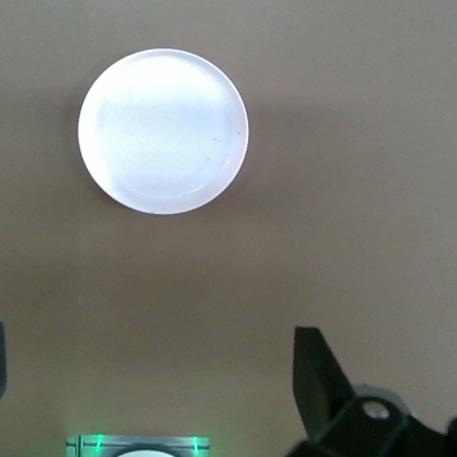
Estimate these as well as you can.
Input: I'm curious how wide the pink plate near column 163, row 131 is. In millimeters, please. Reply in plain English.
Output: The physical width of the pink plate near column 163, row 131 comes out to 186 millimetres.
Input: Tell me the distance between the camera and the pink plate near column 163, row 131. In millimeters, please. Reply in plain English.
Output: The distance from the camera to the pink plate near column 163, row 131 is 552 millimetres.
